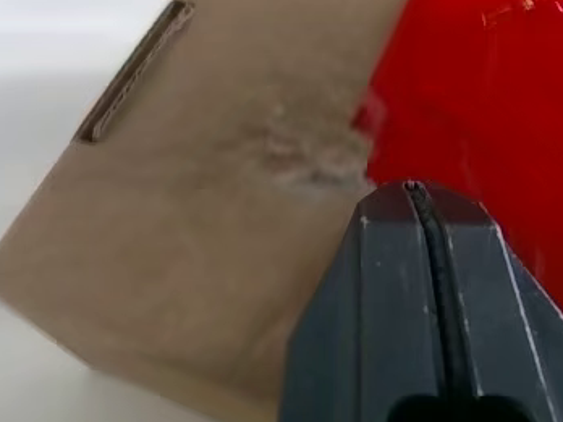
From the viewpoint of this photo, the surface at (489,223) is 0.074 metres away.
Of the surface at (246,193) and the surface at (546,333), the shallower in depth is the surface at (546,333).
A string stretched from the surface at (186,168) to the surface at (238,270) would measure 0.022 metres.
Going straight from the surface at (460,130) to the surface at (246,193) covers 0.039 metres.
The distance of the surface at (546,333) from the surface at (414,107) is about 0.060 metres.
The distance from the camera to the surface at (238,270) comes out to 0.101 metres.
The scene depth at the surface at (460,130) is 0.108 metres.
